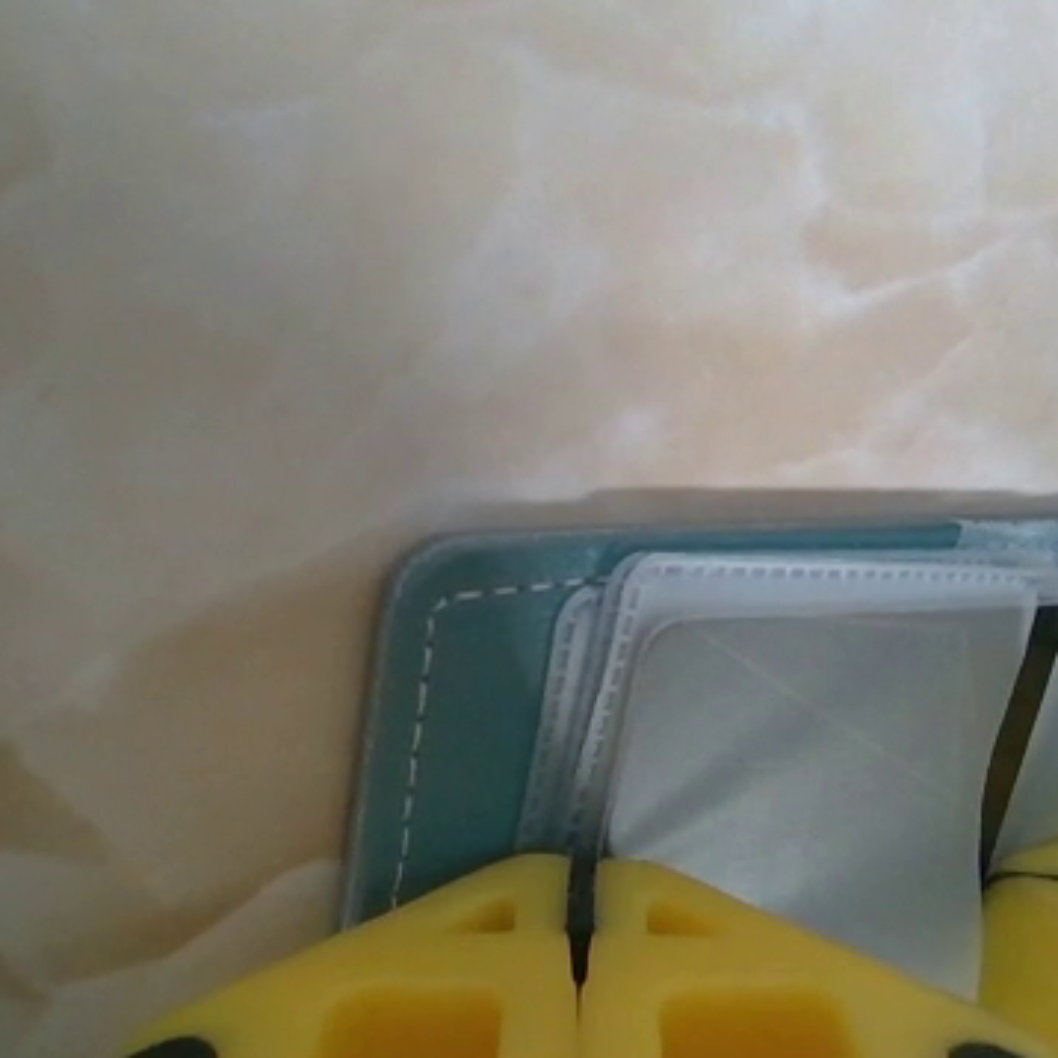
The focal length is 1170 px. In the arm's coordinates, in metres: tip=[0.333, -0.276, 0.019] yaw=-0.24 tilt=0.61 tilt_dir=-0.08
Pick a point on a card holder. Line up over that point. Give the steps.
Card holder: pixel (447, 722)
Where the gripper would land: (538, 875)
Offset right in the picture ~ -0.009 m
Offset up in the picture ~ 0.019 m
Picture right, in the arm's axes = (cos(yaw), sin(yaw)) = (cos(-0.24), sin(-0.24)) = (0.971, -0.238)
Picture up, in the arm's axes = (-sin(yaw), cos(yaw)) = (0.238, 0.971)
Move = offset right * picture right + offset up * picture up = -0.009 * (0.971, -0.238) + 0.019 * (0.238, 0.971) = (-0.004, 0.021) m
Target = tip + move = (0.333, -0.276) + (-0.004, 0.021) = (0.329, -0.255) m
Distance to move = sqrt((-0.004)**2 + 0.021**2) = 0.021 m
Lined up already (within 0.02 m)? 0.021 >= 0.02, so no
